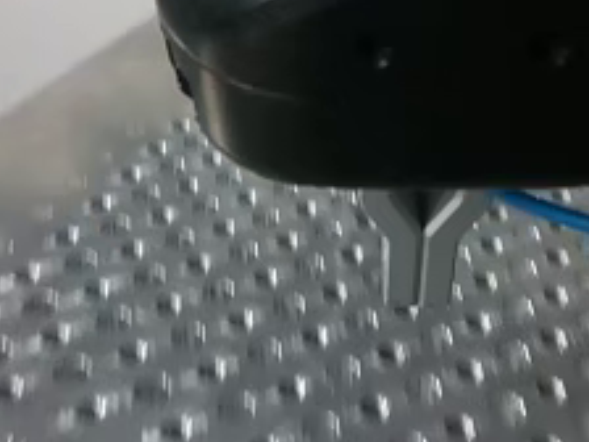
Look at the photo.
Depth of point <266, 345> from the viewer?
The depth is 7.9 inches.

How far from the camera would you say point <332, 330> is?
8.1 inches.

Tell me whether point <27, 109> is closer to the camera than point <311, 314>.
nope

What's the distance from my viewpoint to point <332, 422>?
Estimated at 7.0 inches.

what depth is point <485, 306> at
That's 8.5 inches.

What's the z-distance of point <103, 90> from the camera?
Approximately 12.8 inches.

distance point <332, 422> and point <266, 345>
Around 1.2 inches, point to point.

